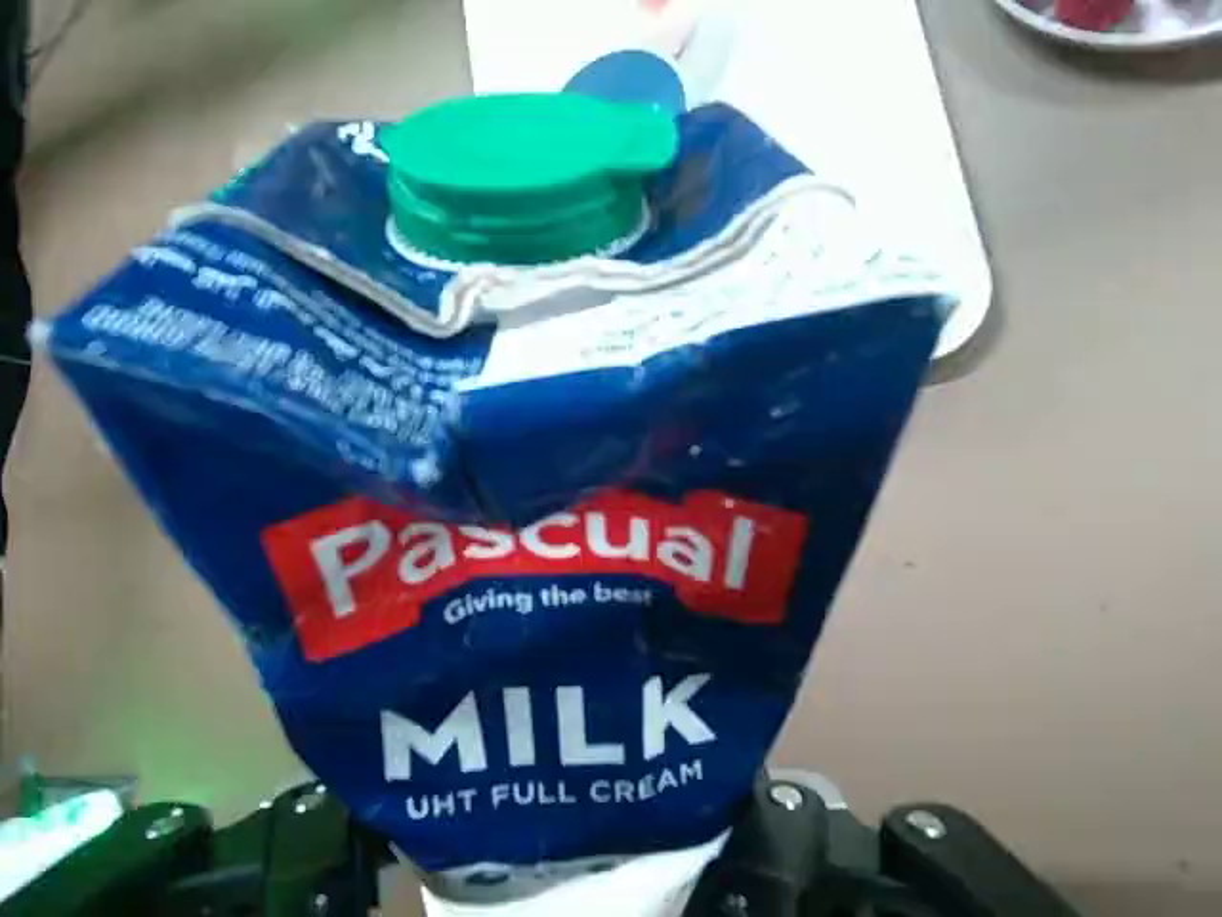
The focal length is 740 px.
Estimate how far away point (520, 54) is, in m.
0.479
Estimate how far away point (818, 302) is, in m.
0.061
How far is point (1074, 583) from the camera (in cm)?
32.4
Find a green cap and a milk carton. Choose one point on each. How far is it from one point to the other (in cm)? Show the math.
Green cap: at (518, 174), depth ≈ 7.6 cm
Milk carton: at (552, 572), depth ≈ 7.6 cm
Difference across the image ≈ 4.1 cm
Depth difference = 7.6 − 7.6 = 0.0 cm
Straight-line distance = √(difference across the image² + depth difference²) = √(4.1² + 0.0²) = 4.1 cm
